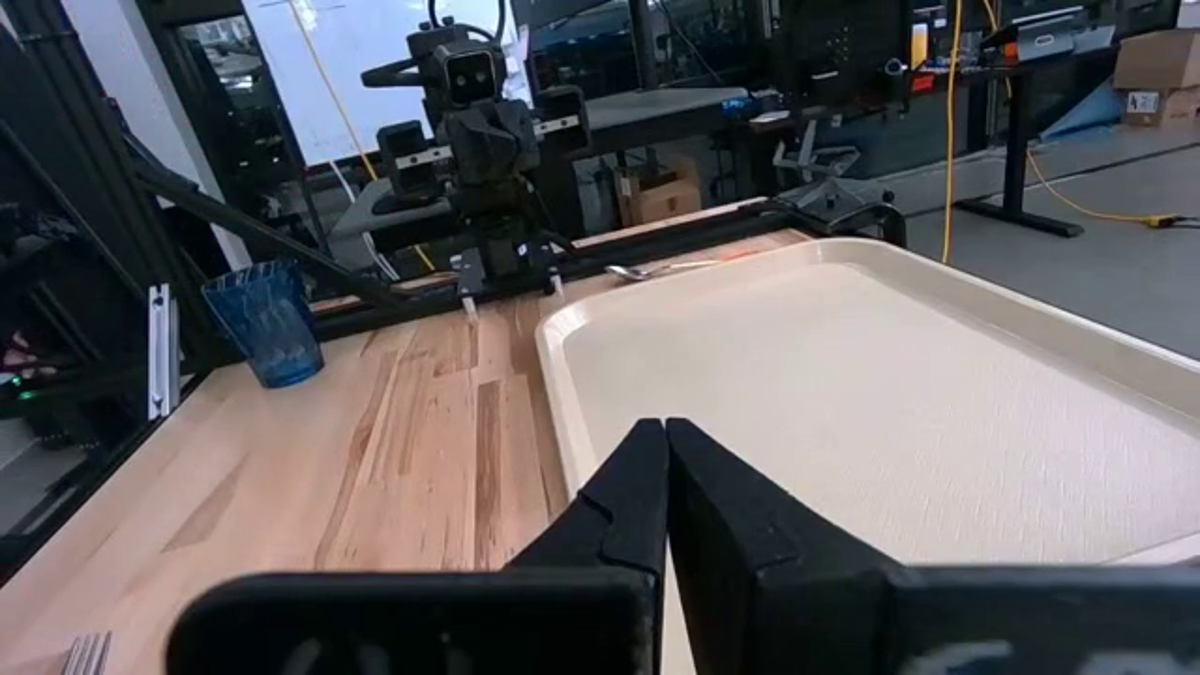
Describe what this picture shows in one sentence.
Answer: A black gripper is held over a wooden table with a beige tray, a blue cup and some cutlery, with robot equipment and a cluttered workspace in the background.
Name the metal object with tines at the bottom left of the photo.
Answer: A fork.
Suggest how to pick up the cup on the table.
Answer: Grip it gently by the sides or rim.
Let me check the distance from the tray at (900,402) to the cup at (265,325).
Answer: Approximately 571 mm.
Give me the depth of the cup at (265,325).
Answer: Approximately 595 mm.
